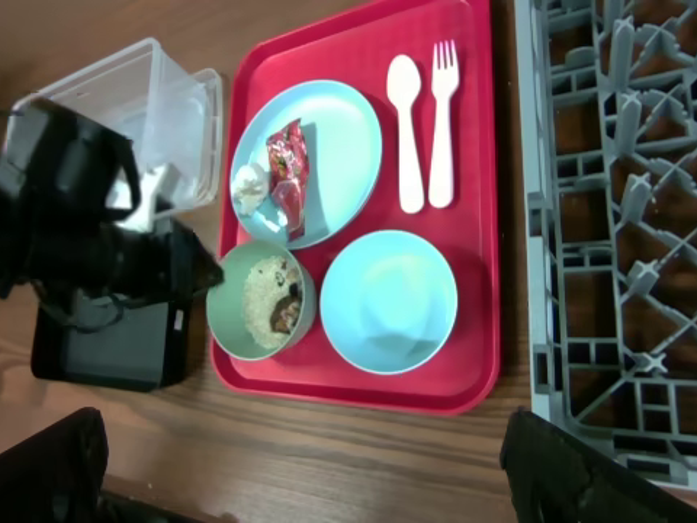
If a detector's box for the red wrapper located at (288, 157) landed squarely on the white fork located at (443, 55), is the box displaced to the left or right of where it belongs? right
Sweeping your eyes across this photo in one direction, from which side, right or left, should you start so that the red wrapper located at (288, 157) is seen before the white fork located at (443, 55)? left
